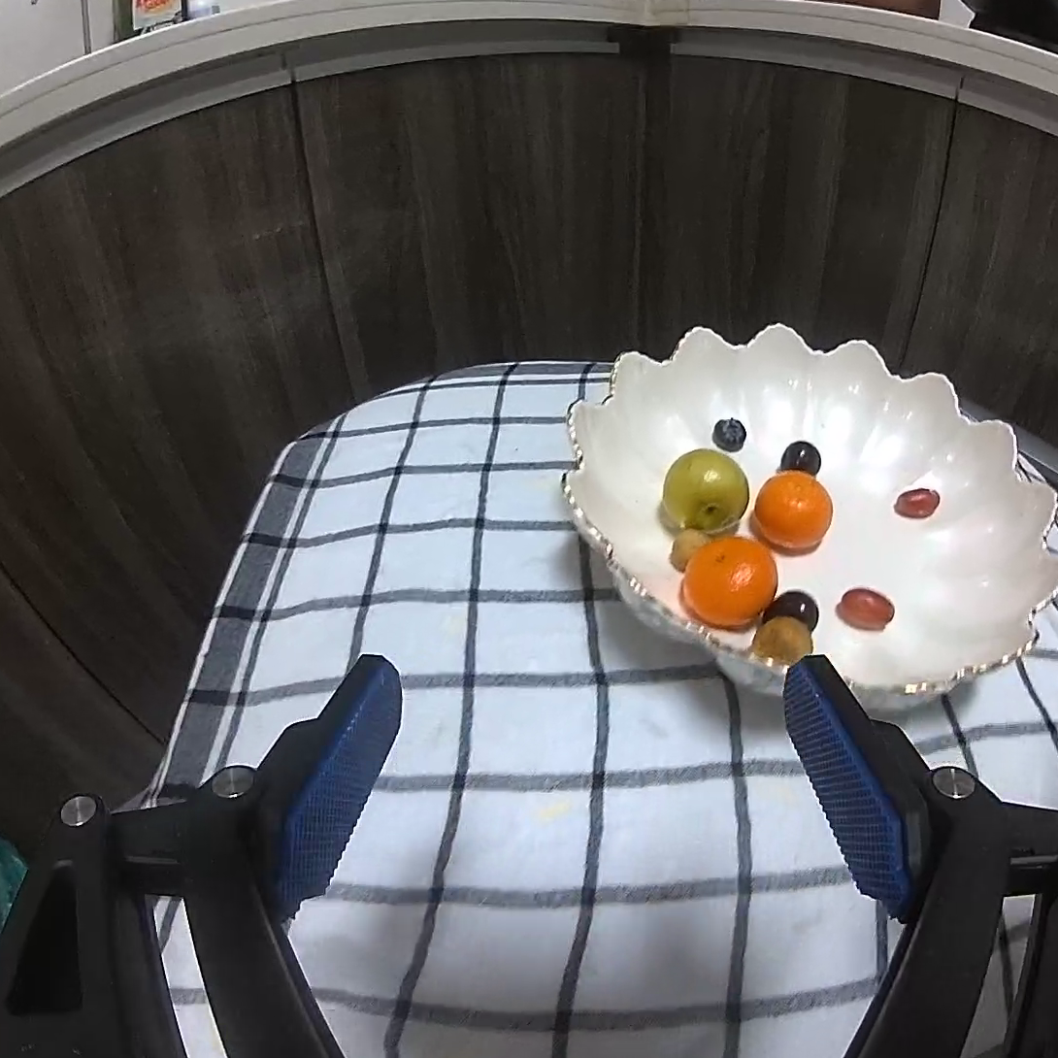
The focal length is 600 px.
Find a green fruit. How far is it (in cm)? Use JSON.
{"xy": [704, 486], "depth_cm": 31.3}
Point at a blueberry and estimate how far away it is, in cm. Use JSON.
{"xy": [731, 434], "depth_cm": 39.0}
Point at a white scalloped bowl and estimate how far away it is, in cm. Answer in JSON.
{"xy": [968, 574], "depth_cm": 29.9}
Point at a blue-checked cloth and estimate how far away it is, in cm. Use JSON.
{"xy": [590, 894], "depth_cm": 20.1}
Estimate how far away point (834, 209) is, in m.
0.552
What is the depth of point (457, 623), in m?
0.301
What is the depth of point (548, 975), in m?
0.174
